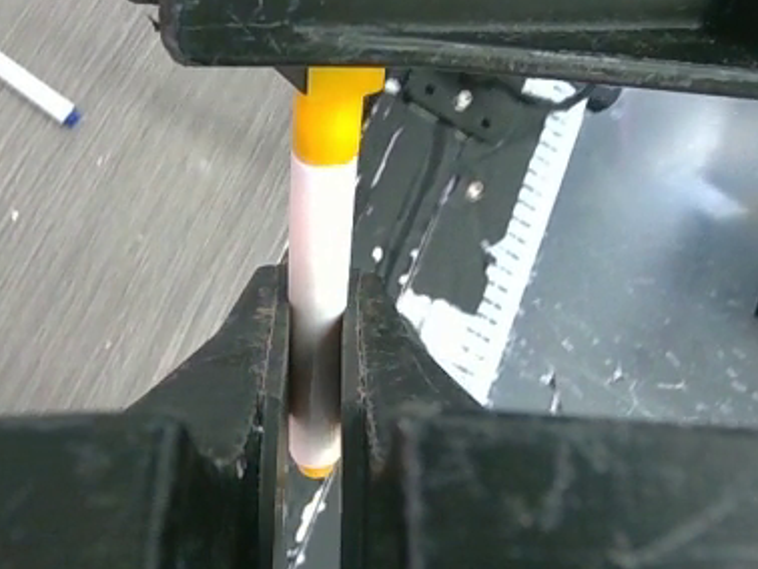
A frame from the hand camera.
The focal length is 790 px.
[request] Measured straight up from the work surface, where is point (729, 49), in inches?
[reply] Approximately 12.8 in
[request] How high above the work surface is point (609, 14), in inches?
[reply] Approximately 12.8 in
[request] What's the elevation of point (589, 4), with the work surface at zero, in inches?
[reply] Approximately 12.8 in
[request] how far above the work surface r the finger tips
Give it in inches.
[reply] Approximately 10.1 in
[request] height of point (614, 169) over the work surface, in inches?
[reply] Approximately 0.0 in
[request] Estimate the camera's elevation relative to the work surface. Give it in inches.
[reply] Approximately 15.6 in
